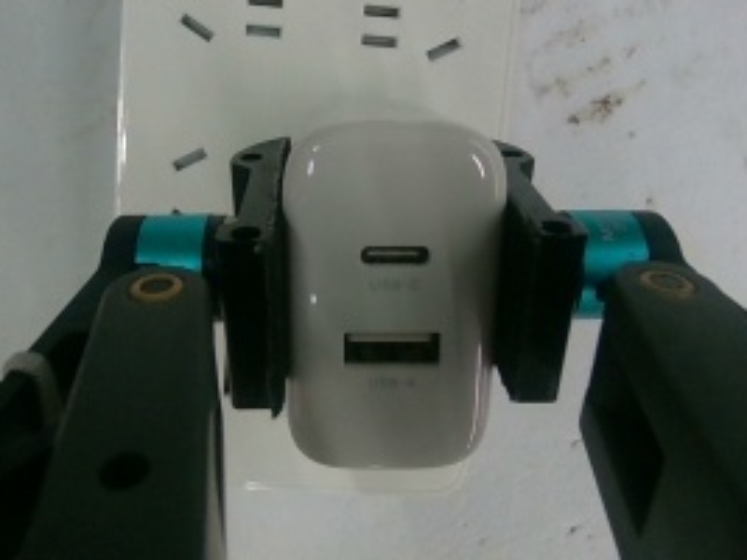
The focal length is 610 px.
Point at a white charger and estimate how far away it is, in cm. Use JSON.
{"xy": [395, 183], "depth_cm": 9.2}
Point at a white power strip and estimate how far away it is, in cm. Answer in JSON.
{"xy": [325, 1], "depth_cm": 13.1}
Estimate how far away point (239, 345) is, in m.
0.084
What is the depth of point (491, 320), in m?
0.098
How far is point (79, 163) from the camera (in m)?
0.163
